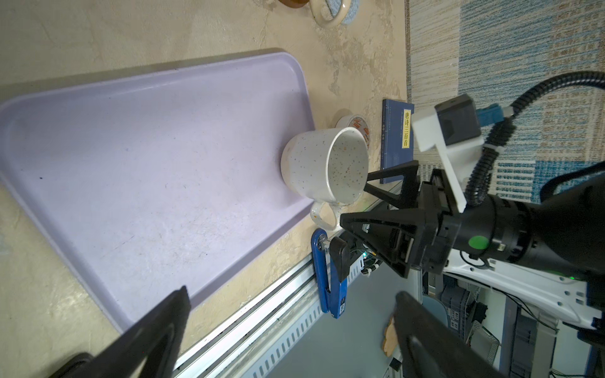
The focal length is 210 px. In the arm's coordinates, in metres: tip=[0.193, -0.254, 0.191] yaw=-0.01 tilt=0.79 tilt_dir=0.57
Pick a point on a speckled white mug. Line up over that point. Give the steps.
Speckled white mug: pixel (324, 156)
Spot straight below the gripper: (180, 224)
Gap right in the picture ≈ 0.122 m
Gap up in the picture ≈ 0.068 m
Picture right, in the arm's axes = (cos(yaw), sin(yaw)) = (cos(-0.01), sin(-0.01)) = (1.000, -0.010)
Picture up, in the arm's axes = (-sin(yaw), cos(yaw)) = (0.010, 1.000)
Move = gap right * picture right + gap up * picture up = 0.122 * (1.000, -0.010) + 0.068 * (0.010, 1.000) = (0.123, 0.067) m
Target = tip + move = (0.193, -0.254) + (0.123, 0.067) = (0.316, -0.187) m
Distance to move = sqrt(0.123^2 + 0.067^2) = 0.140 m
Lined up before moving (within 0.02 m)? 0.140 >= 0.02, so no
